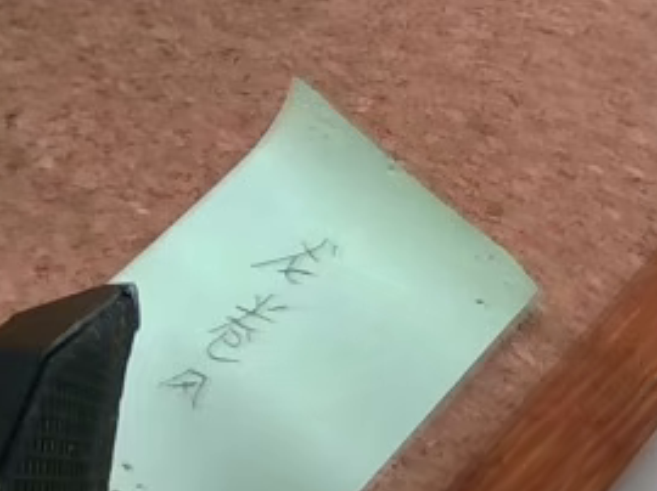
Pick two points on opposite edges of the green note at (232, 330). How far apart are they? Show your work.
True size ≈ 5.0 cm
Edge pixels: (144, 252), (384, 466)
Apparent size = √((384 - 144)² + (466 - 252)²) = 322 px
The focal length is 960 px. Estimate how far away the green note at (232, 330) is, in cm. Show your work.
Depth = focal length × true size / apparent size = 960 × 5.0 / 322 = 14.9 cm
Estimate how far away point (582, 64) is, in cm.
17.6
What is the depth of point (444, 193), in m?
0.163
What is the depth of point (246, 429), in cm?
14.3
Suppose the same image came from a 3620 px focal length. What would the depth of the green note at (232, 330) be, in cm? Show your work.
Depth = focal length × true size / apparent size = 3620 × 5.0 / 322 = 56.2 cm
